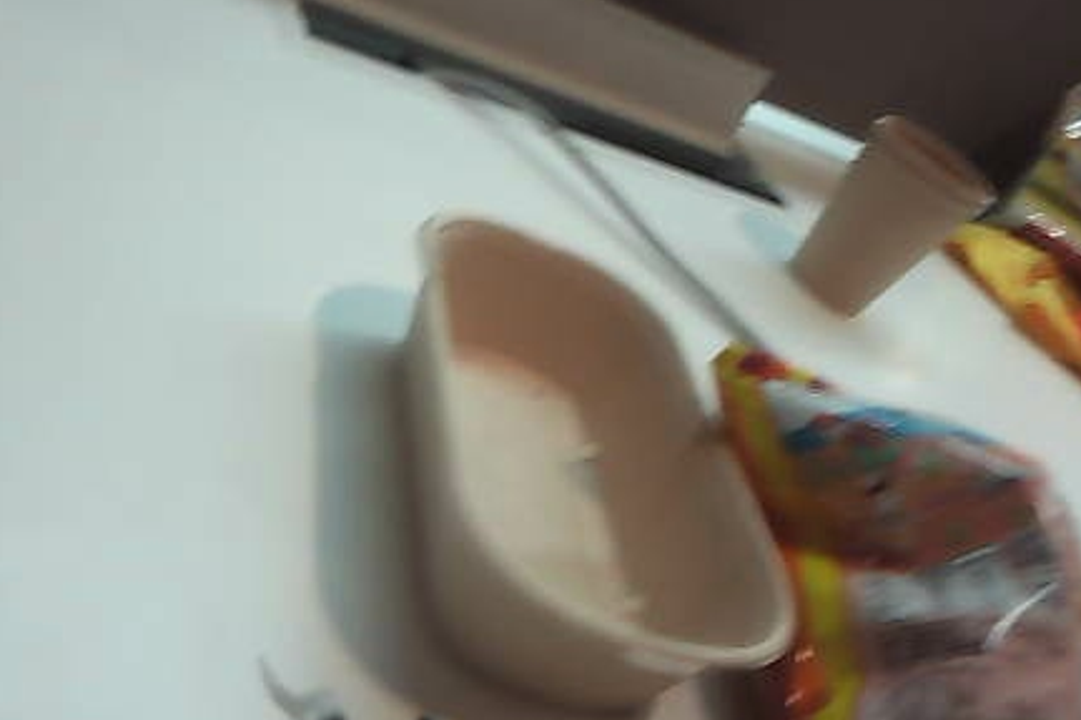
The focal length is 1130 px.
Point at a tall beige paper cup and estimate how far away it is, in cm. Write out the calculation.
Pixel: (901, 199)
Edge pixels: (808, 286), (948, 145)
Size in pixels = √((948 − 808)² + (286 − 145)²) = 199 px
Actual size ≈ 11.8 cm
Depth = focal length × actual size ÷ size in pixels = 1130 × 11.8 ÷ 199 = 67.0 cm
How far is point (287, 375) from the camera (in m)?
0.375
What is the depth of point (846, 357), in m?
0.639
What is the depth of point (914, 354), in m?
0.697
